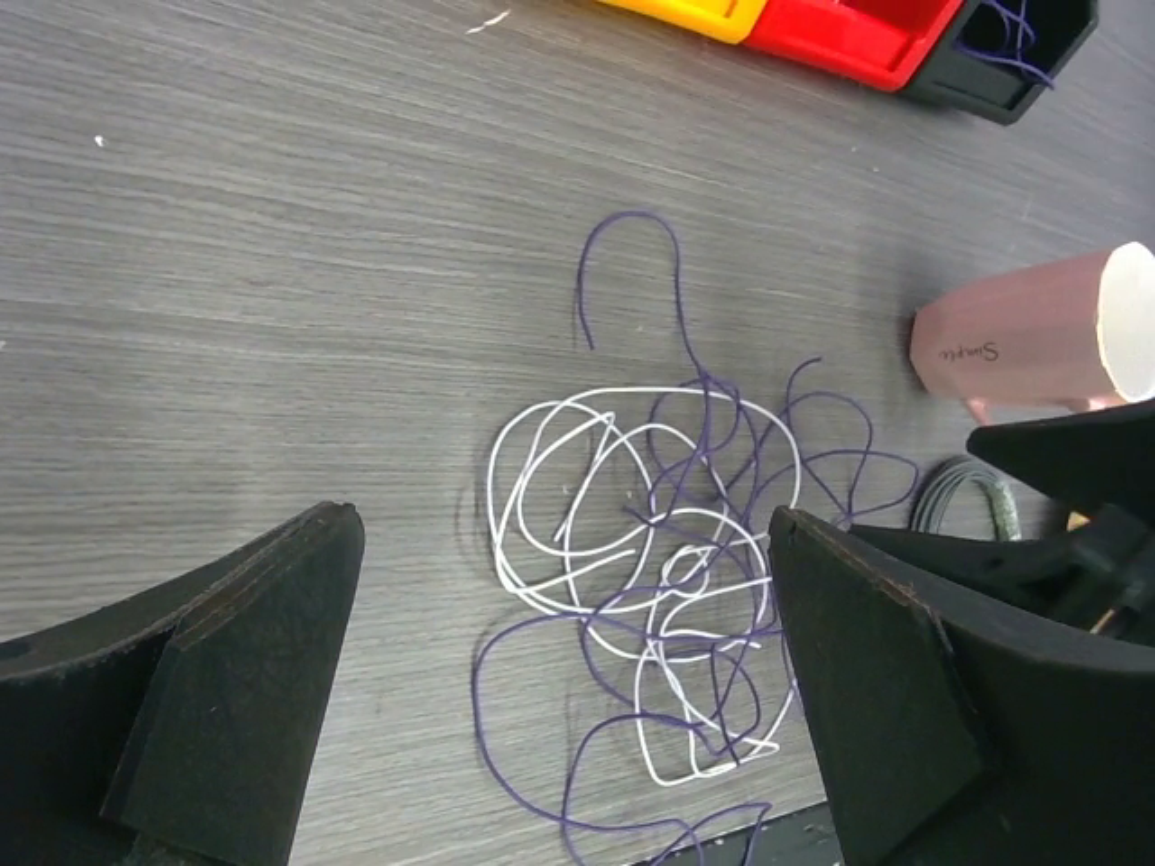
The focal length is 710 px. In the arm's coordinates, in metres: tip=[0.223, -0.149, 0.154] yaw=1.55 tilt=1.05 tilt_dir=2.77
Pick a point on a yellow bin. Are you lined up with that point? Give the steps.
Yellow bin: pixel (735, 27)
Where the gripper would land, going straight down: (374, 506)
Gap right in the image ≈ 0.151 m
Gap up in the image ≈ 0.222 m
Image right, in the arm's axes = (cos(yaw), sin(yaw)) = (cos(1.55), sin(1.55)) = (0.021, 1.000)
Image up, in the arm's axes = (-sin(yaw), cos(yaw)) = (-1.000, 0.021)
Move = gap right × image right + gap up × image up = 0.151 × (0.021, 1.000) + 0.222 × (-1.000, 0.021) = (-0.219, 0.156) m
Goal = tip + move = (0.223, -0.149) + (-0.219, 0.156) = (0.004, 0.007) m
Distance to move = √((-0.219)² + 0.156²) = 0.269 m
Lined up (within 0.02 m)? 0.269 ≥ 0.02, so no
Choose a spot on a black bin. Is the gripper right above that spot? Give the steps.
Black bin: pixel (957, 80)
Where the gripper would land, going straight down: (374, 506)
Gap right in the image ≈ 0.323 m
Gap up in the image ≈ 0.247 m
Image right, in the arm's axes = (cos(yaw), sin(yaw)) = (cos(1.55), sin(1.55)) = (0.021, 1.000)
Image up, in the arm's axes = (-sin(yaw), cos(yaw)) = (-1.000, 0.021)
Move = gap right × image right + gap up × image up = 0.323 × (0.021, 1.000) + 0.247 × (-1.000, 0.021) = (-0.240, 0.328) m
Goal = tip + move = (0.223, -0.149) + (-0.240, 0.328) = (-0.017, 0.179) m
Distance to move = √((-0.240)² + 0.328²) = 0.406 m
Lined up (within 0.02 m)? 0.406 ≥ 0.02, so no
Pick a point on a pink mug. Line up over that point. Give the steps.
Pink mug: pixel (1060, 332)
Where the gripper would land, going straight down: (374, 506)
Gap right in the image ≈ 0.313 m
Gap up in the image ≈ 0.086 m
Image right, in the arm's axes = (cos(yaw), sin(yaw)) = (cos(1.55), sin(1.55)) = (0.021, 1.000)
Image up, in the arm's axes = (-sin(yaw), cos(yaw)) = (-1.000, 0.021)
Move = gap right × image right + gap up × image up = 0.313 × (0.021, 1.000) + 0.086 × (-1.000, 0.021) = (-0.079, 0.315) m
Goal = tip + move = (0.223, -0.149) + (-0.079, 0.315) = (0.144, 0.166) m
Distance to move = √((-0.079)² + 0.315²) = 0.325 m
Lined up before moving (within 0.02 m)? 0.325 ≥ 0.02, so no
